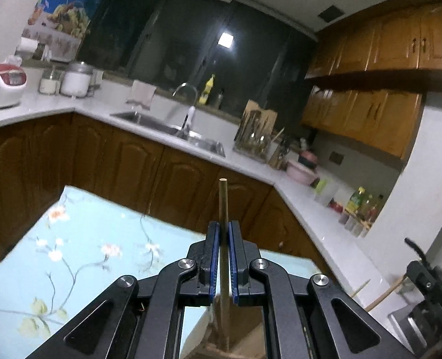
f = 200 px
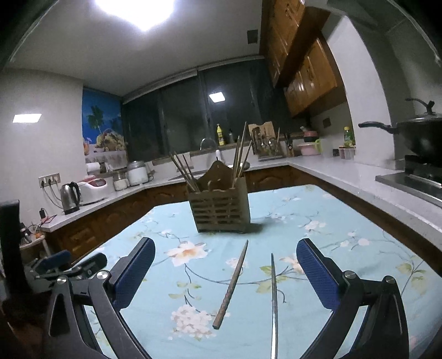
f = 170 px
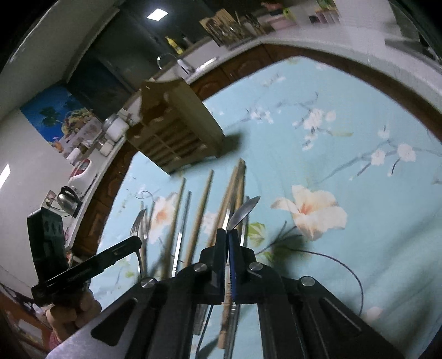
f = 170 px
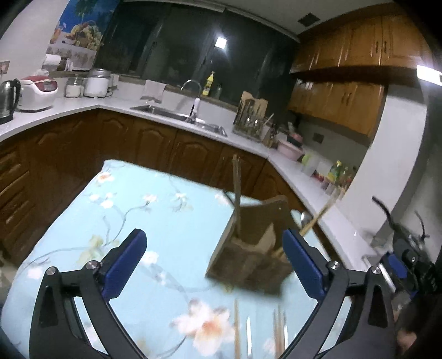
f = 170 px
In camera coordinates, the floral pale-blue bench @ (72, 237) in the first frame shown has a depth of 30.2 cm.
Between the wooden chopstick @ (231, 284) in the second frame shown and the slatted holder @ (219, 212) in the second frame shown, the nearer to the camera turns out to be the wooden chopstick.
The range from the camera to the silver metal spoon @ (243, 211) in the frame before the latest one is 12.1 cm.
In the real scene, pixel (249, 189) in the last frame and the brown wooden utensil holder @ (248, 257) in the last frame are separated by 119.1 cm, point to point.
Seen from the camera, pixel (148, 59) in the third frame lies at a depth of 137.6 cm.
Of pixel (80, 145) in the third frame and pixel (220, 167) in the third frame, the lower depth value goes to pixel (220, 167) in the third frame.
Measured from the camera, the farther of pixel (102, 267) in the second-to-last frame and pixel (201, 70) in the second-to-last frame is pixel (201, 70) in the second-to-last frame.
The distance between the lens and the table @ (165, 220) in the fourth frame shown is 39.1 cm.
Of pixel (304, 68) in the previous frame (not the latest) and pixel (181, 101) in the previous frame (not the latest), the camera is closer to pixel (181, 101) in the previous frame (not the latest).
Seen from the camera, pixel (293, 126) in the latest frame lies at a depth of 181.8 cm.
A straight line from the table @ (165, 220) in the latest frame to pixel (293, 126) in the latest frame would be 194.6 cm long.
